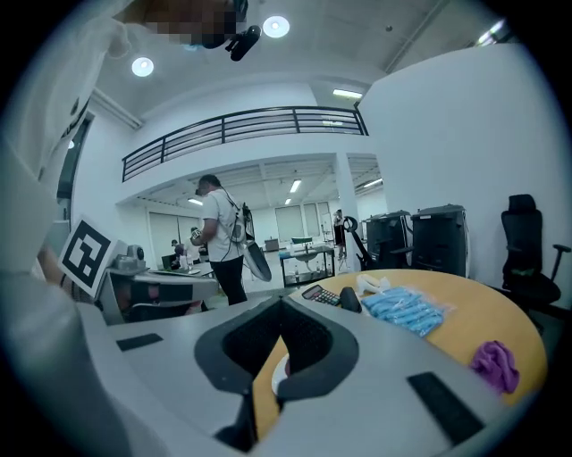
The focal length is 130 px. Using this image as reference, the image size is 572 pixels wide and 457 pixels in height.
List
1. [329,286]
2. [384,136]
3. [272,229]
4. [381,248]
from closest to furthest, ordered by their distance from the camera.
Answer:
[329,286] → [381,248] → [384,136] → [272,229]

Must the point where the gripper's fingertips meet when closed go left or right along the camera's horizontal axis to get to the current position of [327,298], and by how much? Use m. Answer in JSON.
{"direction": "right", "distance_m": 0.194}

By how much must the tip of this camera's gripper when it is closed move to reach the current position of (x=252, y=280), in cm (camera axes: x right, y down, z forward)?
(-74.4, 115.9, 298.3)

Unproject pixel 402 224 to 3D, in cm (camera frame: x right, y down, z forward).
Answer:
(164.9, -8.2, 151.6)

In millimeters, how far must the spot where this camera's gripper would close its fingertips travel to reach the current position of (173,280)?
118

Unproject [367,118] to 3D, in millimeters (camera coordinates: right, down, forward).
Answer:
(1790, -2396, 2102)

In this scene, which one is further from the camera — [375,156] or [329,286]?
[375,156]

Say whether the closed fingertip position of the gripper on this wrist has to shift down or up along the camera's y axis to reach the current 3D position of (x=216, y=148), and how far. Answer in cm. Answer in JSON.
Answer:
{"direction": "up", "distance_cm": 152.2}

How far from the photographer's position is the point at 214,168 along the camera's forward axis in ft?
6.89

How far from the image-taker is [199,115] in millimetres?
2072

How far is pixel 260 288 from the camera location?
8.703 ft

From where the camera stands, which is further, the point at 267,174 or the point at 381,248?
the point at 267,174

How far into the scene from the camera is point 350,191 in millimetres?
2269

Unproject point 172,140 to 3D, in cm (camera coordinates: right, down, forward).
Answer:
(-230.9, -186.3, 200.0)

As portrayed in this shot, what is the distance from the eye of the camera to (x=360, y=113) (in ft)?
7.45

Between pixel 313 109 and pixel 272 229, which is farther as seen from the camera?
pixel 272 229

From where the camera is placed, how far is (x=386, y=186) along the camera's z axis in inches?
85.73

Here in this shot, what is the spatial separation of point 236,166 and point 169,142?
169.3cm

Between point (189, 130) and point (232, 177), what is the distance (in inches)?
54.73

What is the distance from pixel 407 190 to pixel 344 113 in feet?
7.46

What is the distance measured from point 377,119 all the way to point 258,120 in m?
2.35

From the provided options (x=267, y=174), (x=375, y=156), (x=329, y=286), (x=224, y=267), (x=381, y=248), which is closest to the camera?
(x=329, y=286)

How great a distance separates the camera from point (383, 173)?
2174 mm

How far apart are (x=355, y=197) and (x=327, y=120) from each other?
1.84m

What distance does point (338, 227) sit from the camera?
10.258 ft

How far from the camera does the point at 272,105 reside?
2255 mm

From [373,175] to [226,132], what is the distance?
13.545 ft
